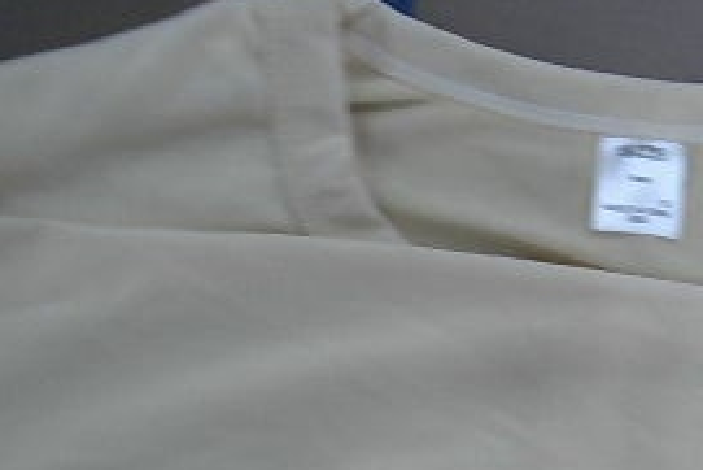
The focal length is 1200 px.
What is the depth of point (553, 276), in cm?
28.7
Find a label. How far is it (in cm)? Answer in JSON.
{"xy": [642, 172], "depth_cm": 29.3}
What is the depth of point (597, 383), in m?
0.282
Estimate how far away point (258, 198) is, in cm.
29.0
